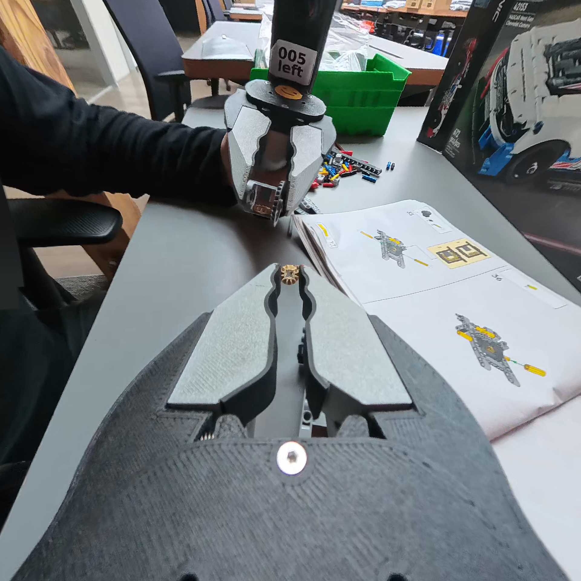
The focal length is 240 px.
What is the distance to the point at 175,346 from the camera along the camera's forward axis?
8.1cm

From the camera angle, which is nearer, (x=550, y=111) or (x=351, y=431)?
(x=351, y=431)

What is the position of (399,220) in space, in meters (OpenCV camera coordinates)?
(0.144, -0.093, 0.323)

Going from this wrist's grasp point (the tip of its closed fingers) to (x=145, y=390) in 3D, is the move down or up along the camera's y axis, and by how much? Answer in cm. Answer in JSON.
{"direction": "down", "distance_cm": 4.1}

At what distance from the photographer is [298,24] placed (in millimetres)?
191

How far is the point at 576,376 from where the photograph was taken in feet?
0.596

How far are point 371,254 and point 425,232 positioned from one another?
0.300 feet

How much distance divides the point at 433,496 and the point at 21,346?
0.334m

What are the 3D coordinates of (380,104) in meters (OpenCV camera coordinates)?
(0.171, -0.354, 0.463)

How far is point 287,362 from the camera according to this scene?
0.196 metres

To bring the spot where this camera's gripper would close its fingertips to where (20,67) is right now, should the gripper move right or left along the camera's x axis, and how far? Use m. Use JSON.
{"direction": "left", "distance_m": 0.281}

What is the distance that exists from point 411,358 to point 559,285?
0.307 metres

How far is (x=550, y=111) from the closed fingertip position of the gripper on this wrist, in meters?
0.379

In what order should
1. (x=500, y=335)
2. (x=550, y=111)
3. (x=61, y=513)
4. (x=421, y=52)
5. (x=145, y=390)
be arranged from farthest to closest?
(x=421, y=52) > (x=550, y=111) > (x=500, y=335) > (x=145, y=390) > (x=61, y=513)

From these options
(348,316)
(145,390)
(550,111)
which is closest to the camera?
(145,390)

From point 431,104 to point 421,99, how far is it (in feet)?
1.274

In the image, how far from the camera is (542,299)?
23.0cm

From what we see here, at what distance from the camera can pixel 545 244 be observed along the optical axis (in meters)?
0.284

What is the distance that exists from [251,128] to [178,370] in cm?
18.6

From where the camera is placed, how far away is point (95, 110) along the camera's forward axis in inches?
12.19

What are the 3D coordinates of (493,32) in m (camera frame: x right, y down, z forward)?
(0.287, -0.365, 0.345)

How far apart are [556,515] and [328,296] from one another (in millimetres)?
186

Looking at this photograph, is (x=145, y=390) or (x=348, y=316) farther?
(x=348, y=316)

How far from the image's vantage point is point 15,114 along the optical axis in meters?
0.251

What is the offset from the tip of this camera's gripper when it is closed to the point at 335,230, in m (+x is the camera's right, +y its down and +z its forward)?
(0.054, -0.059, 0.142)

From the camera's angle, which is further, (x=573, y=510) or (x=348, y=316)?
(x=573, y=510)

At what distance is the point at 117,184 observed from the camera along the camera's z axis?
333mm
